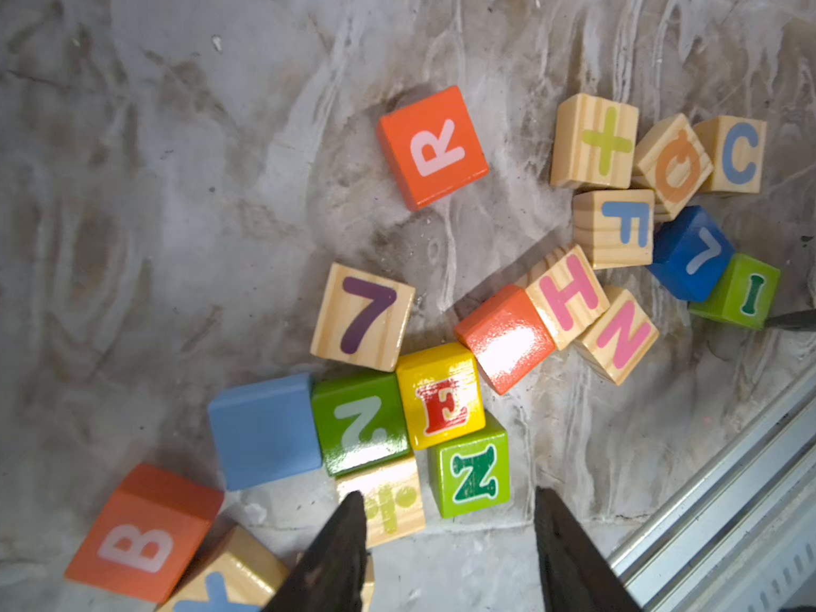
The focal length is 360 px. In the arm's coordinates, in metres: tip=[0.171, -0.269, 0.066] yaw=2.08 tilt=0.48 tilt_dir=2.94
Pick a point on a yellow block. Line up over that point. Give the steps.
Yellow block: at (438, 374)
Going straight down, the gripper lands at: (423, 443)
Offset right in the picture ≈ 0.005 m
Offset up in the picture ≈ 0.023 m
Picture right, in the arm's axes = (cos(yaw), sin(yaw)) = (cos(2.08), sin(2.08)) = (-0.487, 0.873)
Picture up, in the arm's axes = (-sin(yaw), cos(yaw)) = (-0.873, -0.487)
Move = offset right × picture right + offset up × picture up = 0.005 × (-0.487, 0.873) + 0.023 × (-0.873, -0.487) = (-0.023, -0.007) m
Target = tip + move = (0.171, -0.269) + (-0.023, -0.007) = (0.148, -0.276) m
Distance to move = √((-0.023)² + (-0.007)²) = 0.024 m
Lined up before moving (within 0.02 m)? 0.024 ≥ 0.02, so no
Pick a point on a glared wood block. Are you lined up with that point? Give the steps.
Glared wood block: at (597, 124)
Going straight down, the gripper lands at: (423, 443)
Offset right in the picture ≈ 0.070 m
Offset up in the picture ≈ 0.110 m
Picture right, in the arm's axes = (cos(yaw), sin(yaw)) = (cos(2.08), sin(2.08)) = (-0.487, 0.873)
Picture up, in the arm's axes = (-sin(yaw), cos(yaw)) = (-0.873, -0.487)
Move = offset right × picture right + offset up × picture up = 0.070 × (-0.487, 0.873) + 0.110 × (-0.873, -0.487) = (-0.130, 0.008) m
Target = tip + move = (0.171, -0.269) + (-0.130, 0.008) = (0.041, -0.261) m
Distance to move = √((-0.130)² + 0.008²) = 0.130 m
Lined up (within 0.02 m)? 0.130 ≥ 0.02, so no
